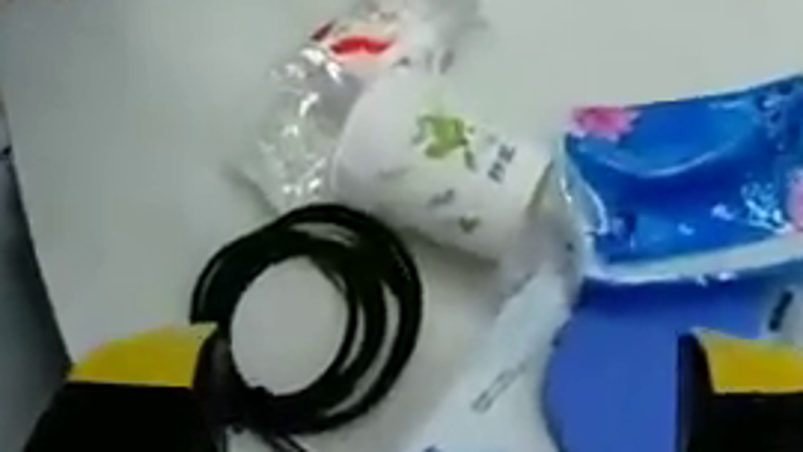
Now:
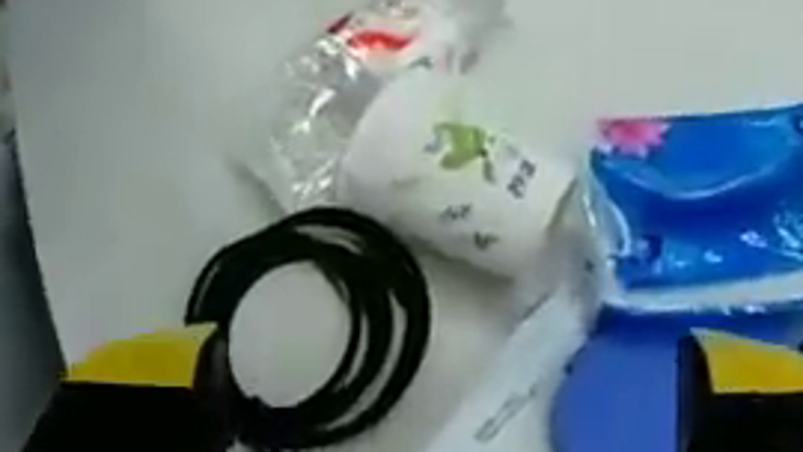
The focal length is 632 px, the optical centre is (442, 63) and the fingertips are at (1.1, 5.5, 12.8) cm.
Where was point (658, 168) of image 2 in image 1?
[630, 149]
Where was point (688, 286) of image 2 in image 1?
[663, 258]
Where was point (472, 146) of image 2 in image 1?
[453, 136]
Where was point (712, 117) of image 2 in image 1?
[679, 102]
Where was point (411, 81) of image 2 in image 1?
[393, 82]
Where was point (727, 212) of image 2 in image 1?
[697, 187]
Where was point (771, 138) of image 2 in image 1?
[736, 118]
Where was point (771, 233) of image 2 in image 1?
[739, 205]
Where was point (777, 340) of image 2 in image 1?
[754, 311]
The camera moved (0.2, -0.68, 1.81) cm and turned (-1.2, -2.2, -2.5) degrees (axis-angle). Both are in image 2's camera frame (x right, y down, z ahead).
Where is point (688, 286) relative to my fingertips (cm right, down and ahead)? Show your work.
Match in image 1: (663, 258)
Lens distortion: too large to triangulate
Depth: about 22.1 cm
Right of the camera: about 9.5 cm
Down from the camera: about 8.7 cm
Offset = (right, down, depth) - fingertips = (9.5, 8.7, 22.1) - (1.1, 5.5, 12.8) = (8.4, 3.2, 9.3) cm
Would closing now pinch that exact spot? no
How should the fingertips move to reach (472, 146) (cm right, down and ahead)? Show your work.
Match in image 1: (453, 136)
Lens distortion: small
With the camera's turn undone = (453, 136) rotated by (1.2, 2.2, 2.5) degrees = (474, 124)
Parallax in y = 124 - 146 = -22 px
Pixels from centre = 124 - 63 = 61 px
Depth = (focal length * move down - pixels from centre * move ahead) / parallax = (632 * (-0.68) - 61 * 1.81) / (-22) = (-429.76 - 110.41) / (-22) = -540.17 / (-22) = 24.6 cm
Right of the camera = (x - centre x) * depth / focal length = (472 - 442) * 24.6 / 632 = 1.2 cm
Down from the camera = (y - centre y) * depth / focal length = (146 - 63) * 24.6 / 632 = 3.2 cm
Offset = (right, down, depth) - fingertips = (1.2, 3.2, 24.6) - (1.1, 5.5, 12.8) = (0.1, -2.3, 11.8) cm
Would closing now pinch that exact spot? no
